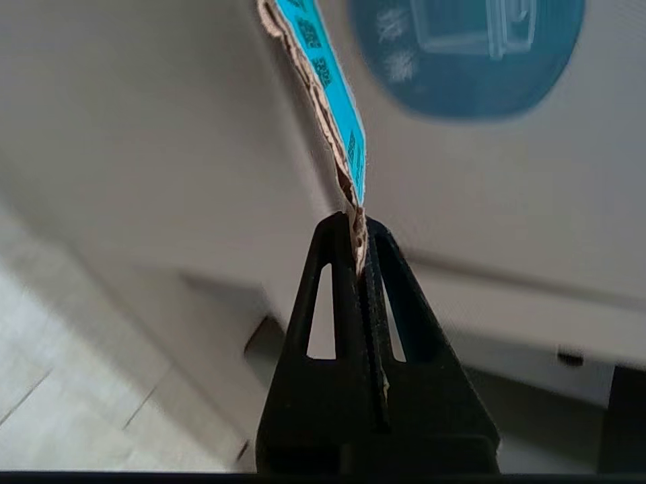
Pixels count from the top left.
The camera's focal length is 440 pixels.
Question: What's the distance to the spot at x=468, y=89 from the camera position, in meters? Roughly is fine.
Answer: about 0.19 metres

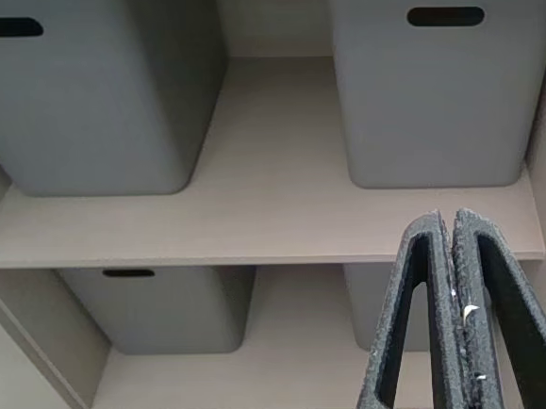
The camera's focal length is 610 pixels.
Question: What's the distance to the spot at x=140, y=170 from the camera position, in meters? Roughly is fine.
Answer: about 0.83 metres

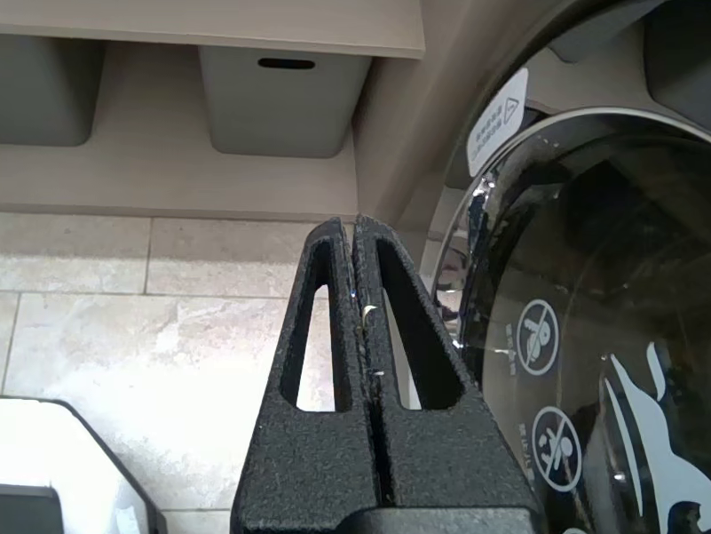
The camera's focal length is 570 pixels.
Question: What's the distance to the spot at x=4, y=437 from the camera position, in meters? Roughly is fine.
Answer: about 0.59 metres

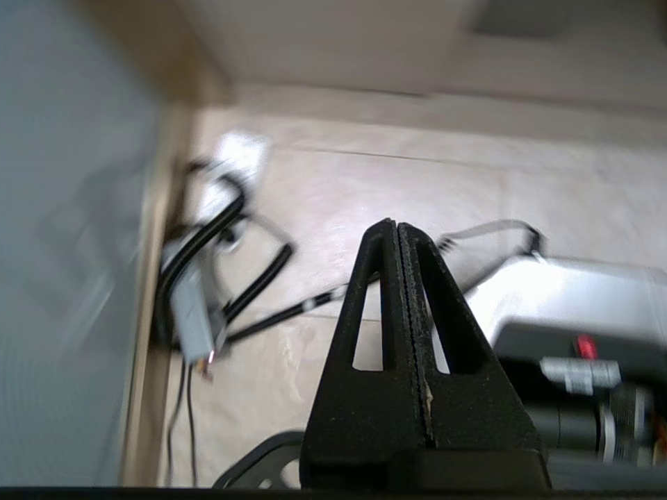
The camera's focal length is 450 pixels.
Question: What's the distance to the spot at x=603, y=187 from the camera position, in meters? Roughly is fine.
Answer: about 0.90 metres

